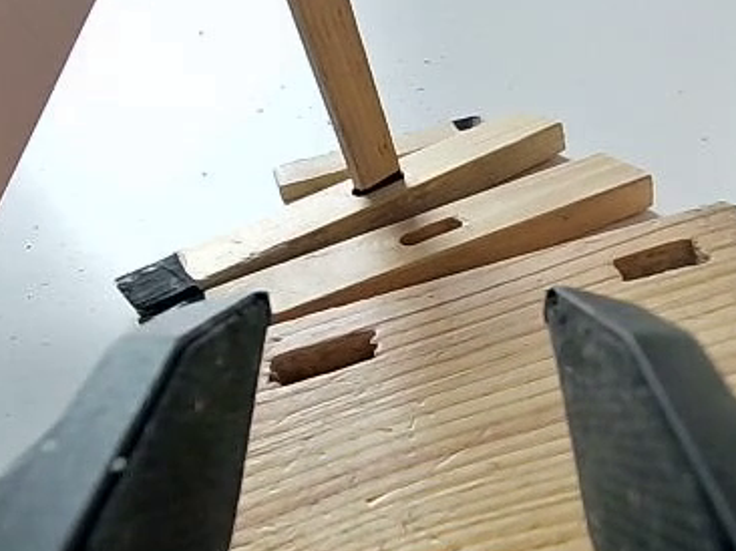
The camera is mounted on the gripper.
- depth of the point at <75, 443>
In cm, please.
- 6 cm
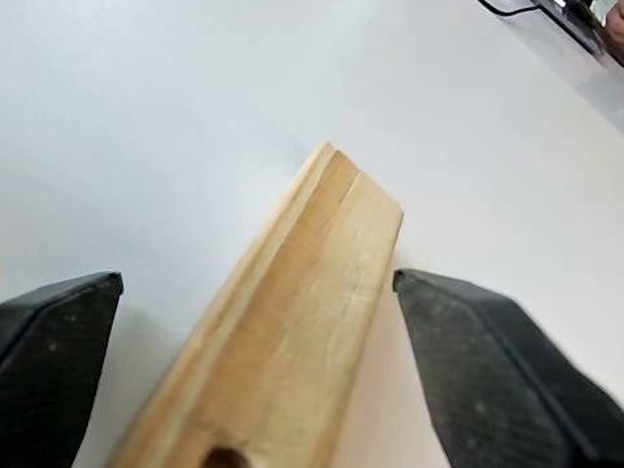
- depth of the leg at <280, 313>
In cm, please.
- 9 cm
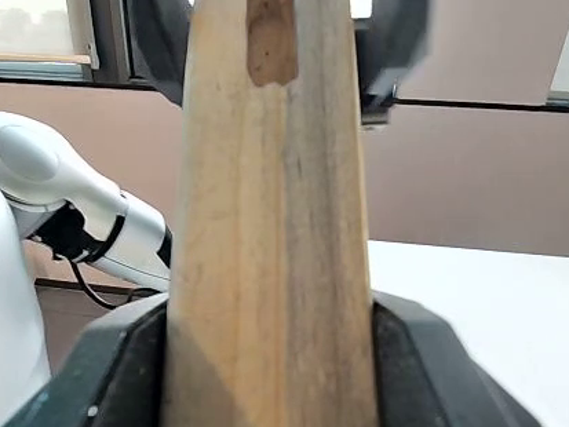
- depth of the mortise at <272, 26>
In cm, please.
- 11 cm
